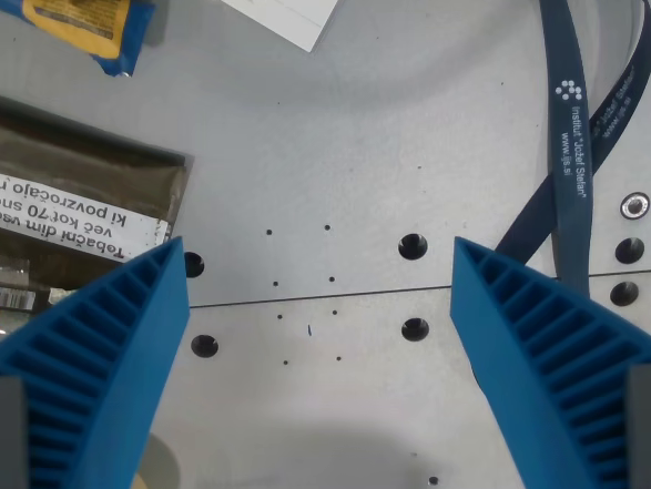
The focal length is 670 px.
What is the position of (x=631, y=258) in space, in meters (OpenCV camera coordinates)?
(0.192, 0.009, 0.424)

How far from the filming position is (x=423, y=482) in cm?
49.8

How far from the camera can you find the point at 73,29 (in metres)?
0.331

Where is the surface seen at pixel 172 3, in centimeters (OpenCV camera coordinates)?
(-8.1, -12.7, 35.6)

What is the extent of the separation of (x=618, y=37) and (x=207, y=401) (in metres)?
0.341

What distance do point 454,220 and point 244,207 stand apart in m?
0.128

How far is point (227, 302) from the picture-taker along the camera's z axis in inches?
17.03

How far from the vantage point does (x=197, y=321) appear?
43.7 centimetres

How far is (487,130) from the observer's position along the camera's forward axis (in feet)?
1.270

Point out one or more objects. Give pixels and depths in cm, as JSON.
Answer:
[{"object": "blue bag", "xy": [70, 10], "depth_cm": 32.7}, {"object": "dark tobacco pouch", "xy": [64, 209], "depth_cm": 39.8}, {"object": "navy lanyard", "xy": [576, 139], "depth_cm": 38.0}, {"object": "metal table", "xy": [331, 160], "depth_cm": 39.3}]

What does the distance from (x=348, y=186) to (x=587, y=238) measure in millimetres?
147

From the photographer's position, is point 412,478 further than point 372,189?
Yes

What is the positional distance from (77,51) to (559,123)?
10.59 inches

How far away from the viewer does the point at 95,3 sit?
13.00 inches

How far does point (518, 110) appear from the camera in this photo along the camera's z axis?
382 millimetres

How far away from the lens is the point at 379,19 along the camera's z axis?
0.361 meters

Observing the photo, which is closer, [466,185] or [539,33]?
[539,33]
